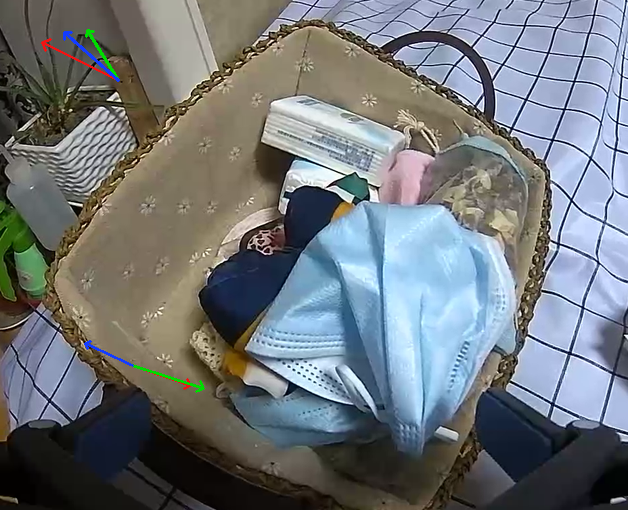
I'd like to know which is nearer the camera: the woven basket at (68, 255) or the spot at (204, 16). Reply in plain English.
The woven basket at (68, 255) is nearer.
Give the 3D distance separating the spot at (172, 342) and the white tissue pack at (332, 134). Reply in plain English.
0.140 m or so.
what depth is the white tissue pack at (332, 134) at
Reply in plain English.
It's about 0.266 m away.
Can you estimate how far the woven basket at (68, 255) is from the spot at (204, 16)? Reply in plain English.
Approximately 0.440 m.
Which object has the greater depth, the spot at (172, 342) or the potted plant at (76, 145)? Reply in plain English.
The more distant is the potted plant at (76, 145).
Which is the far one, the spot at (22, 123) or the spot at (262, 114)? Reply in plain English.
My answer is the spot at (22, 123).
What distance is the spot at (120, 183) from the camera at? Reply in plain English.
Its depth is about 0.199 m.
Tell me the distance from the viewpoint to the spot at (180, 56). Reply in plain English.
I'd estimate 0.506 m.
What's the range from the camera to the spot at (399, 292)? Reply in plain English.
Estimated at 0.159 m.
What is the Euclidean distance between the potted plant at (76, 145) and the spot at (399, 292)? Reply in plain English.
Approximately 0.503 m.
